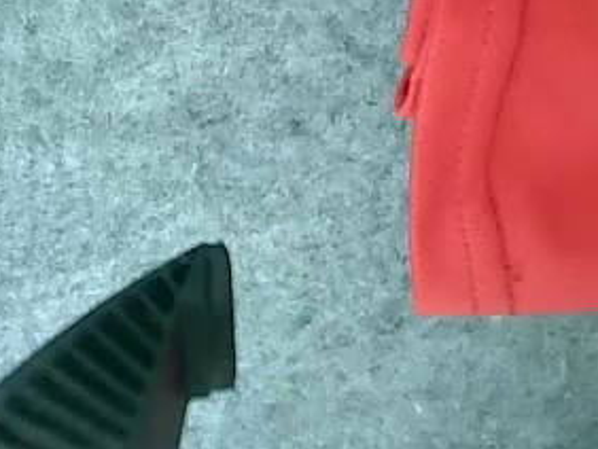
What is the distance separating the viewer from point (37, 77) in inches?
7.19

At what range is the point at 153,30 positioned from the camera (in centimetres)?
17.8

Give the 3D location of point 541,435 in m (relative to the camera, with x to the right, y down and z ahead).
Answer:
(0.059, 0.050, 0.239)

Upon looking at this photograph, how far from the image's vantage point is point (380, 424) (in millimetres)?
235

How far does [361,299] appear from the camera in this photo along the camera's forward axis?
215mm

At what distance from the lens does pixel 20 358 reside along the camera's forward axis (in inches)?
8.65

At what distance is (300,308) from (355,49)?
63 mm

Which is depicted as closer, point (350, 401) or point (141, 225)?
point (141, 225)

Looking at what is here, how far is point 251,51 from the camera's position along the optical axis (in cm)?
18.2

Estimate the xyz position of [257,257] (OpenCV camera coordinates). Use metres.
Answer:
(-0.009, 0.007, 0.208)

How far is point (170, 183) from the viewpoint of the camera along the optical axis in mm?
197

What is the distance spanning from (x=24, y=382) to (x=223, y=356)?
0.101 ft

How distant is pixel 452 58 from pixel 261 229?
66 millimetres

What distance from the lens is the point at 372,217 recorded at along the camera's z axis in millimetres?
204

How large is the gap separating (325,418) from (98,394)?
0.14 meters

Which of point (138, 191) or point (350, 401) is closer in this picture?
point (138, 191)

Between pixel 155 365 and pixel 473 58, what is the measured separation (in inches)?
3.01

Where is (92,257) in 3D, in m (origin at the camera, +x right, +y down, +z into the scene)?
(-0.044, 0.007, 0.206)

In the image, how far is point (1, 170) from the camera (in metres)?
0.19

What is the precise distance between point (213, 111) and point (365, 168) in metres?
0.03
